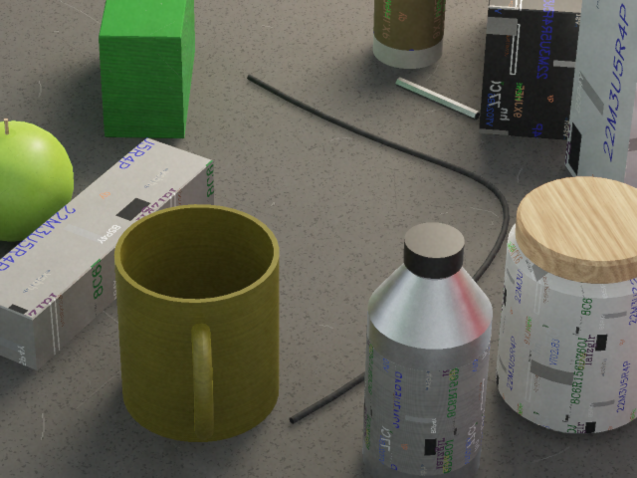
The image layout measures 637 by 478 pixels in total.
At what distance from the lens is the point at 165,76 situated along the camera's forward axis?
1.27 m

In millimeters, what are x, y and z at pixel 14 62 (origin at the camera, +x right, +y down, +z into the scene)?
(-217, -126, 1375)

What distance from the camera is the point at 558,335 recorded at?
101.9 centimetres

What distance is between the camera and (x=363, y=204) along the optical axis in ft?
4.06

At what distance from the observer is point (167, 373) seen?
102.9 cm

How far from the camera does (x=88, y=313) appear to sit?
1.13 meters

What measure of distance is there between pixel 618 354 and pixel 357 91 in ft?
1.27

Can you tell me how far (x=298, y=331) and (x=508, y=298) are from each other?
0.15 m

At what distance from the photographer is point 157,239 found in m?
1.07

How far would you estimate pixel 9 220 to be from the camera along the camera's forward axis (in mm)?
1164

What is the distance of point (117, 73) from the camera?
126.7 centimetres

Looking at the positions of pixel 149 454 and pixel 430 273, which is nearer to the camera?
pixel 430 273

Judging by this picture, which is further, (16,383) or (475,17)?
(475,17)

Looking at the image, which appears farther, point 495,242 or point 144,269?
point 495,242

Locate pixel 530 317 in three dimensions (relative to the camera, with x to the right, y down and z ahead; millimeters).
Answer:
(113, 42, 1025)

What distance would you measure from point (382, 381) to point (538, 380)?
102 mm

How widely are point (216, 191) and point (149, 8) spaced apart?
13.5 centimetres
